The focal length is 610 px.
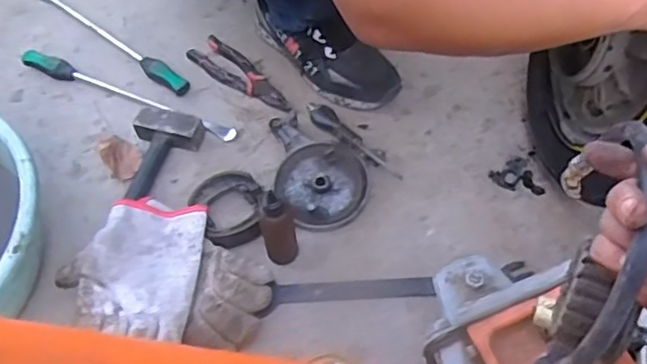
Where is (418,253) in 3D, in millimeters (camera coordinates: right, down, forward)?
(118, 89, 759)

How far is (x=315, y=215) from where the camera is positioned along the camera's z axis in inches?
30.54

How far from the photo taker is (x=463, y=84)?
90.7 cm

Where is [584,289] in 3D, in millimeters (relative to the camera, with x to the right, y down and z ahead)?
(153, 63, 361)

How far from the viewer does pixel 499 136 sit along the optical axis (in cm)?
85.4

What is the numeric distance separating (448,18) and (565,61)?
0.229 m

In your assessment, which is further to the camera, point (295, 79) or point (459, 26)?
point (295, 79)

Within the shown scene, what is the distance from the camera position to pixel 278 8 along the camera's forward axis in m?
0.841

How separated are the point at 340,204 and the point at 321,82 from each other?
0.630 ft

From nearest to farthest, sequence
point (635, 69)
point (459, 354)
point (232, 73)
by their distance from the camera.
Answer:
1. point (459, 354)
2. point (635, 69)
3. point (232, 73)

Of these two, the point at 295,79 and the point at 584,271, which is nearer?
the point at 584,271

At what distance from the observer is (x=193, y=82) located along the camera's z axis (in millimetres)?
908

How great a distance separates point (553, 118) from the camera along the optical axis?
0.782 meters

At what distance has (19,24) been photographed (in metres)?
0.984

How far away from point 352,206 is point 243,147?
0.588 ft

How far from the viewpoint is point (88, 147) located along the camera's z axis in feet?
2.757

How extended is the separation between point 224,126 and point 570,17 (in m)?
0.485

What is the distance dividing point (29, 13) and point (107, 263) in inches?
20.30

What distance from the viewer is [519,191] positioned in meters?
0.799

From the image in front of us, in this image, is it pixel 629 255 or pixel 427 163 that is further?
pixel 427 163

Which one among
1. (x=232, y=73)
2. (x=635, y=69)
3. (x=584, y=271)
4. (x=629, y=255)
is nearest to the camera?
(x=629, y=255)

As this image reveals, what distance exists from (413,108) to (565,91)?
208 millimetres

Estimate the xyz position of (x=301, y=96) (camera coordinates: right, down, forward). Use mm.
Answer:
(-32, -125, 896)
